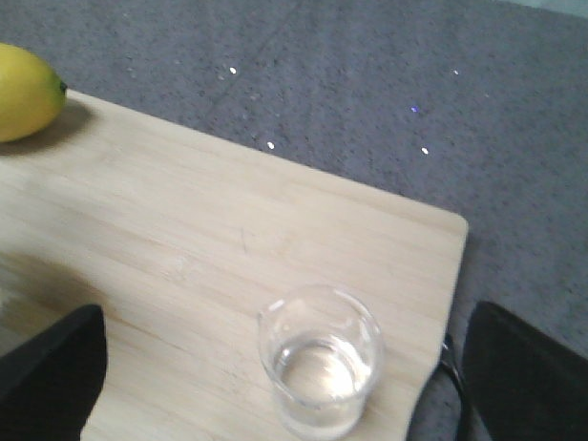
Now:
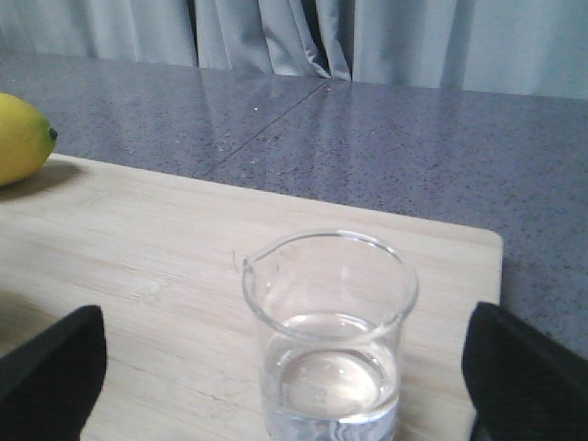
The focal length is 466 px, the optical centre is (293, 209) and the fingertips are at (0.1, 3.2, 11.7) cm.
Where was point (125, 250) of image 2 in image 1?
[149, 222]
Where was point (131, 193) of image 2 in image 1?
[144, 149]
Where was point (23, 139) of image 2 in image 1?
[38, 100]
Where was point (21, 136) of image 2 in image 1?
[36, 97]
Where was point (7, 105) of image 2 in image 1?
[17, 63]
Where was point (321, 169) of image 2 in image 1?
[318, 111]
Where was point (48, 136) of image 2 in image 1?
[59, 91]
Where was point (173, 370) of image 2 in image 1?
[202, 350]
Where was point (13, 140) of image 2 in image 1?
[29, 102]
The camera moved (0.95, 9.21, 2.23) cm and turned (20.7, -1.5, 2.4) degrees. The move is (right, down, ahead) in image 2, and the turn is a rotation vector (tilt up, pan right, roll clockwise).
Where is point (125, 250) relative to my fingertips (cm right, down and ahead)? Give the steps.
In image 1: (149, 222)
Lens distortion: small
Without the rotation = (149, 222) rotated by (-20.7, 1.5, -2.4) degrees = (156, 406)
Parallax in y = 406 − 250 = 156 px
Pixels from centre = 406 − 209 = 197 px
Depth = (focal length × move down − pixels from centre × move ahead) / parallax = (466 × 9.21 − 197 × 2.23) / 156 = (4291.86 − 439.31) / 156 = 3852.55 / 156 = 24.7 cm
Right of the camera = (x − centre x) × depth / focal length = (125 − 293) × 24.7 / 466 = -8.9 cm
Down from the camera = (y − centre y) × depth / focal length = (250 − 209) × 24.7 / 466 = 2.2 cm
From the fingertips = (right, down, depth) − fingertips = (-8.9, 2.2, 24.7) − (0.1, 3.2, 11.7) = (-9.0, -1.0, 13.0) cm
If I closed now, would that point be between the fingertips? no
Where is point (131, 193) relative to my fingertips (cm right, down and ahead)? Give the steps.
In image 1: (144, 149)
Lens distortion: small
Without the rotation = (144, 149) rotated by (-20.7, 1.5, -2.4) degrees = (156, 326)
Parallax in y = 326 − 193 = 133 px
Pixels from centre = 326 − 209 = 117 px
Depth = (focal length × move down − pixels from centre × move ahead) / parallax = (466 × 9.21 − 117 × 2.23) / 133 = (4291.86 − 260.91) / 133 = 4030.95 / 133 = 30.3 cm
Right of the camera = (x − centre x) × depth / focal length = (131 − 293) × 30.3 / 466 = -10.5 cm
Down from the camera = (y − centre y) × depth / focal length = (193 − 209) × 30.3 / 466 = -1.0 cm
From the fingertips = (right, down, depth) − fingertips = (-10.5, -1.0, 30.3) − (0.1, 3.2, 11.7) = (-10.6, -4.2, 18.6) cm
If I closed now, would that point be between the fingertips? no
